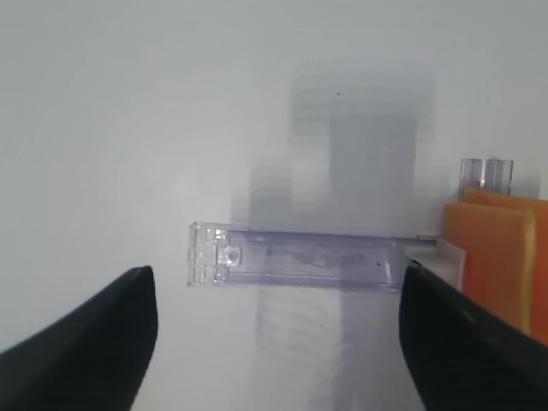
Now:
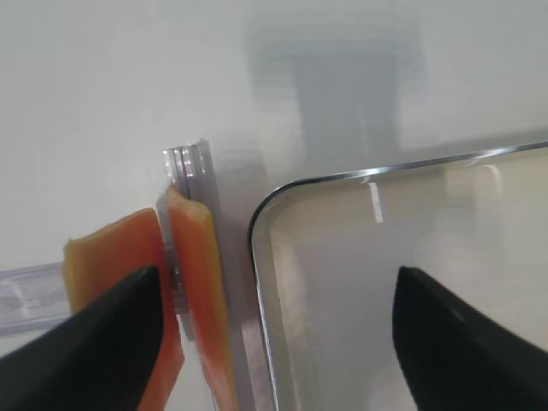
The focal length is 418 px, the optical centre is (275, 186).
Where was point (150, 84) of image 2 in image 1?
[466, 104]
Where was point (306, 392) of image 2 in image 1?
hidden
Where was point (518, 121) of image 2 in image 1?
out of view
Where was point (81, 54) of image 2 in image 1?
[419, 71]
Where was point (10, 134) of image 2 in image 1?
[344, 122]
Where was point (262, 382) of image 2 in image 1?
hidden
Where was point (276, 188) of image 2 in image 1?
out of view
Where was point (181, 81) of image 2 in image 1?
[492, 107]
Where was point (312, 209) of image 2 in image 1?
out of view
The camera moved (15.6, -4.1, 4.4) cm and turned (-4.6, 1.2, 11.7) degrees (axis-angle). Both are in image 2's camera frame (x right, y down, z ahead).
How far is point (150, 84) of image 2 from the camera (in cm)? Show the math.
Same point in image 1: (466, 104)
Lens distortion: small
Corrected for the turn = (466, 104) rotated by (4.6, -1.2, -11.7) degrees = (436, 33)
Parallax in x = 436 - 150 = 286 px
Pixels from centre = 436 - 275 = 161 px
Depth = (focal length * move right - pixels from centre * move ahead) / parallax = (418 * 15.6 - 161 * 4.4) / 286 = (6520.8 - 708.4) / 286 = 5812.4 / 286 = 20.3 cm
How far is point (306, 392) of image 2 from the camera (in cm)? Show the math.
Same point in image 1: hidden, so can't triangulate
Estimated depth ≈ 23.4 cm
